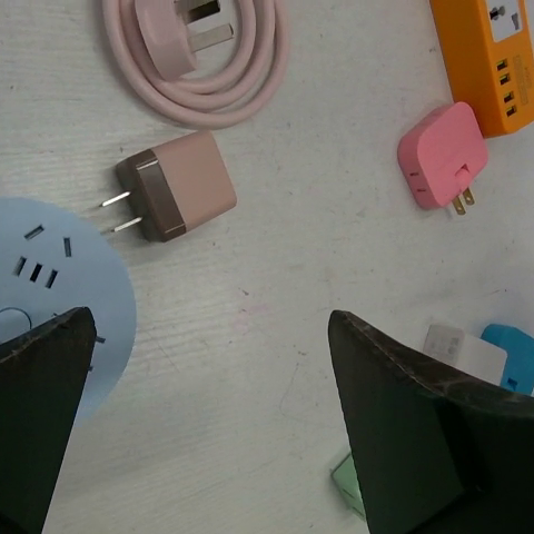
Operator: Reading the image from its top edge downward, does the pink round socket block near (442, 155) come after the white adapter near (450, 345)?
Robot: no
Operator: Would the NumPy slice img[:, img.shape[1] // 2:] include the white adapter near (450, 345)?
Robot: yes
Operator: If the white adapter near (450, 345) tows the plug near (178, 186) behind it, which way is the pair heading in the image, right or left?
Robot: right
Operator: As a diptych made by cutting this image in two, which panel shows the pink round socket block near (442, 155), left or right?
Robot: right
